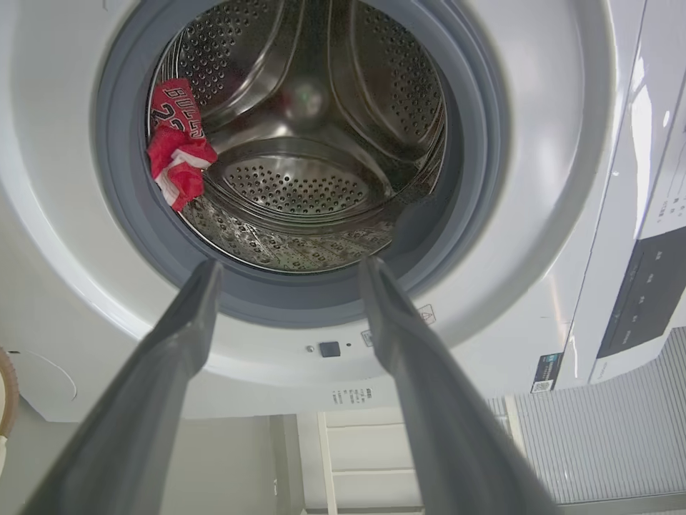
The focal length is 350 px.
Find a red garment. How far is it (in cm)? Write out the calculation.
Pixel: (180, 151)
Opposite edges: (155, 89), (196, 196)
Size in pixels = sqrt((196 - 155)**2 + (196 - 89)**2) = 115 px
Physical size ~ 12.3 cm
Depth = focal length * physical size / size in pixels = 350 * 12.3 / 115 = 37.4 cm
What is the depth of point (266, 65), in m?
0.607
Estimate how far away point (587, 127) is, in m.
0.260
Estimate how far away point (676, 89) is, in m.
0.239
